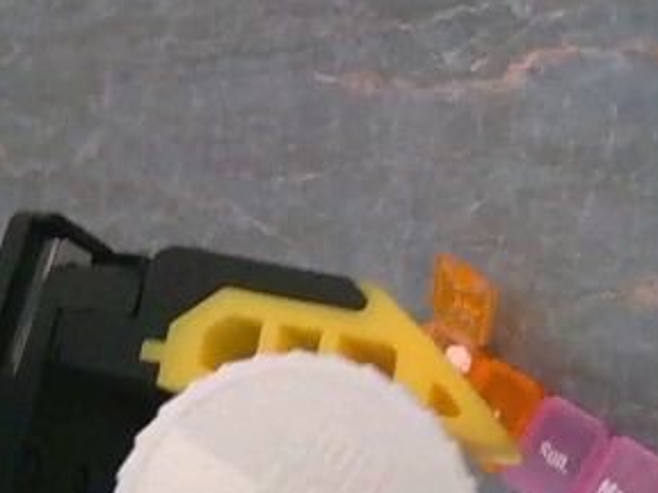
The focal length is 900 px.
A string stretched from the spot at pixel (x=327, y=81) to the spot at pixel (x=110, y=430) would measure 297 mm.
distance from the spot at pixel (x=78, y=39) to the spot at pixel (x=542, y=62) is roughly 270 mm
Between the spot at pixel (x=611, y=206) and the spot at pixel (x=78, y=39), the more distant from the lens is the spot at pixel (x=78, y=39).
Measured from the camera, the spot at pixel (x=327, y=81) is 438 mm away.
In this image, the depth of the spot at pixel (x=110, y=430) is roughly 167 mm.
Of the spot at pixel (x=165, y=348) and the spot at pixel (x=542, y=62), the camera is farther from the spot at pixel (x=542, y=62).
